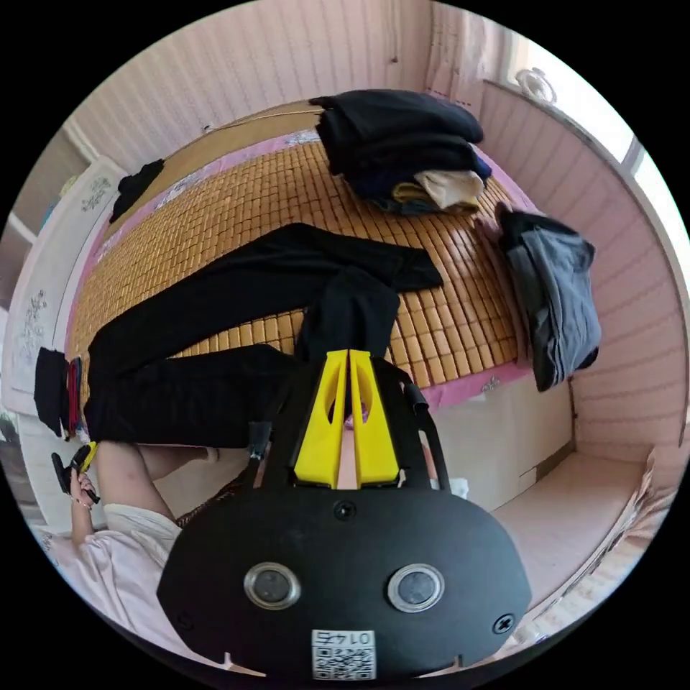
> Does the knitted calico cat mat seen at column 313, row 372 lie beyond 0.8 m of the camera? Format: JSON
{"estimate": null}
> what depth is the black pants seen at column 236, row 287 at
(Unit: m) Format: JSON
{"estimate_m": 0.364}
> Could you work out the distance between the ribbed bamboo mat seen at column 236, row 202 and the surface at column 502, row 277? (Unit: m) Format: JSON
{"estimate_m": 0.710}
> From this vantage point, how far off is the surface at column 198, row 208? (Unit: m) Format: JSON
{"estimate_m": 0.457}
